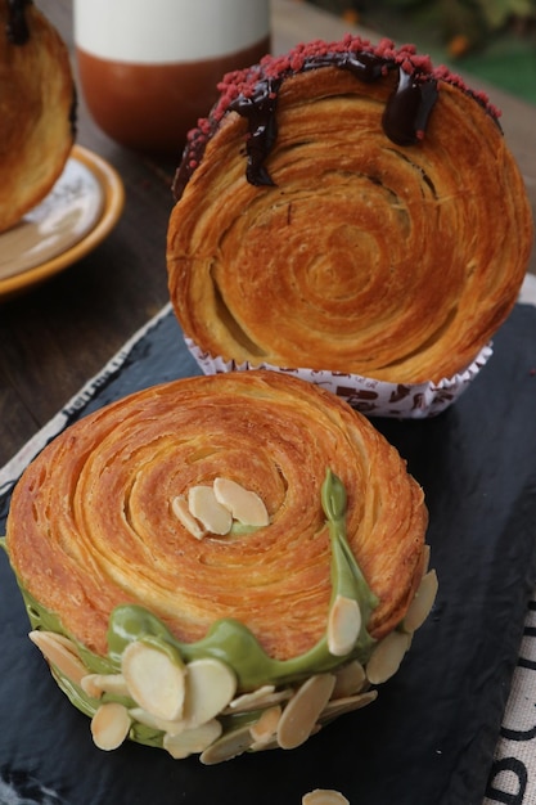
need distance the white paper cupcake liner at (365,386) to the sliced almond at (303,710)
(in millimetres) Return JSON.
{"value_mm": 125}

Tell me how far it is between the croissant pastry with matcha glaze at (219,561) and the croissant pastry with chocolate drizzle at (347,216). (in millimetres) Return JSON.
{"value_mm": 121}

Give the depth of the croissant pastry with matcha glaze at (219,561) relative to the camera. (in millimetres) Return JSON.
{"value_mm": 337}

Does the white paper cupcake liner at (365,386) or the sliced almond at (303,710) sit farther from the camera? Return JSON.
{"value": "white paper cupcake liner"}

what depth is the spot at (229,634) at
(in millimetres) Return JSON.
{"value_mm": 316}

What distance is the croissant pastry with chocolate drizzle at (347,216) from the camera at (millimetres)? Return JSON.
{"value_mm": 411}

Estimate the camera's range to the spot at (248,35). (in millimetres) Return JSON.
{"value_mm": 550}

